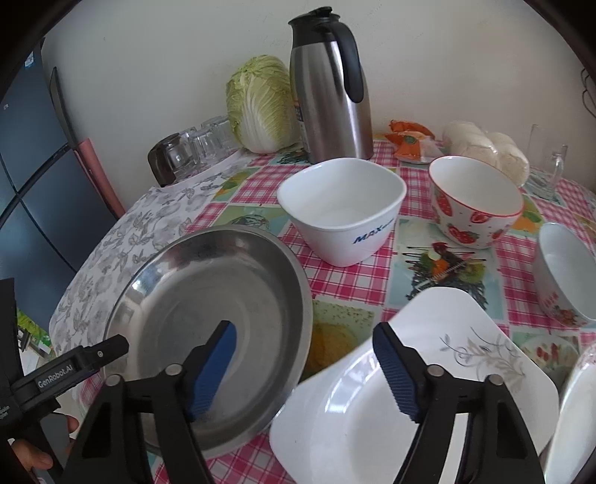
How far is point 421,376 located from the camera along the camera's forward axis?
0.223ft

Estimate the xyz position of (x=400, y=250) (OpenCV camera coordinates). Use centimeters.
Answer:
(10.0, -1.2, 21.7)

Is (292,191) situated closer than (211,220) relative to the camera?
Yes

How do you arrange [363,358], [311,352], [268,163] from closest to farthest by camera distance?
[363,358] → [311,352] → [268,163]

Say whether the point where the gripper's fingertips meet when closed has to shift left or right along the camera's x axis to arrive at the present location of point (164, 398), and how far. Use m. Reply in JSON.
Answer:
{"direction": "left", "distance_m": 0.046}

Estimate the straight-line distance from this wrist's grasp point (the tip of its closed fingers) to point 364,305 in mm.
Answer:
77

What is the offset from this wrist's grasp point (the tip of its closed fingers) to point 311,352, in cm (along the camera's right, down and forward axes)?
(0.6, 3.4, 4.0)

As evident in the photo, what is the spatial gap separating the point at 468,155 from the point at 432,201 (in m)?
0.15

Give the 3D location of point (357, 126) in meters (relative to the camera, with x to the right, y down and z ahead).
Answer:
(0.088, -0.218, 0.311)

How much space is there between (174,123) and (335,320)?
2.716 ft

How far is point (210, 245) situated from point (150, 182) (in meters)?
0.98

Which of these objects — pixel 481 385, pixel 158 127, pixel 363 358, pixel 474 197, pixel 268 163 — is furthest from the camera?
pixel 158 127

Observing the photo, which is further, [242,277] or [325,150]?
[325,150]

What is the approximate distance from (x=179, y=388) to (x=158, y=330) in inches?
7.32

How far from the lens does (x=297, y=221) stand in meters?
0.18

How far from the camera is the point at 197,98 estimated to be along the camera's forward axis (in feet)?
1.68

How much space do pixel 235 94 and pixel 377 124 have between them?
323 mm

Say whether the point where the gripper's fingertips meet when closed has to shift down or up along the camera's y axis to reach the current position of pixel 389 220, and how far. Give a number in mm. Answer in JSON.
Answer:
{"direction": "up", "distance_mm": 72}

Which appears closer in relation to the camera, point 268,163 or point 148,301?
point 148,301

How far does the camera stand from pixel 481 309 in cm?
12.8

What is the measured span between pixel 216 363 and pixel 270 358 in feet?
0.31

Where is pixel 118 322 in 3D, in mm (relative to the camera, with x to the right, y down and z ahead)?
(-212, 69, 194)

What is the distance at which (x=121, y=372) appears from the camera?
162mm

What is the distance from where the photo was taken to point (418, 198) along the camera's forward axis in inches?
10.30

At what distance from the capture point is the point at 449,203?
170mm

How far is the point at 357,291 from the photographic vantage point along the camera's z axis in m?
0.20

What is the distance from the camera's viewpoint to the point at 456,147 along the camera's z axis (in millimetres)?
253
